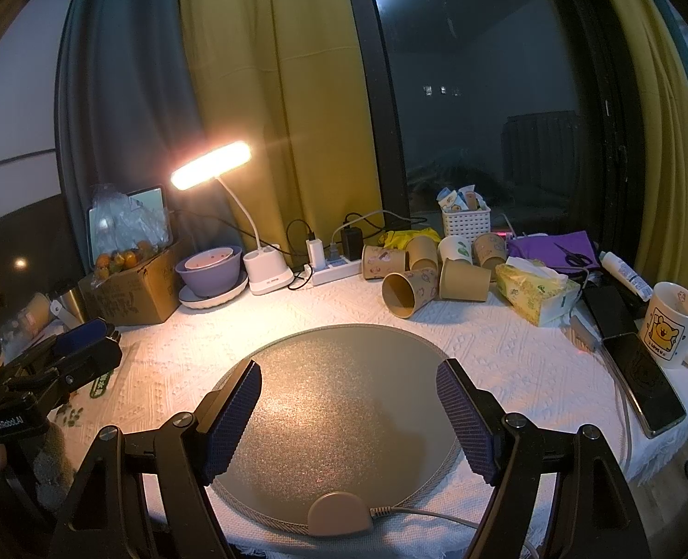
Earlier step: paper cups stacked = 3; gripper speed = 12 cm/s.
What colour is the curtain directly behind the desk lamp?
The curtain behind the lamp is yellow.
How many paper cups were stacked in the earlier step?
3 paper cups were stacked in the earlier step.
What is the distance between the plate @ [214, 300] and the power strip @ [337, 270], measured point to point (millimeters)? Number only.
281
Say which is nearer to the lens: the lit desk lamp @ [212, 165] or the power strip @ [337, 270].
lit desk lamp
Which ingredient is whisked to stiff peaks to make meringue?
Egg whites
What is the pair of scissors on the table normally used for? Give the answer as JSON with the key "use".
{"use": "cutting things such as paper or tape"}
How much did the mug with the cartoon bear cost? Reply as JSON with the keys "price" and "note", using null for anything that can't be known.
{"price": null, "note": "The photo can't show what the mug cost."}
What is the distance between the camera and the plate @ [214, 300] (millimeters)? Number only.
572
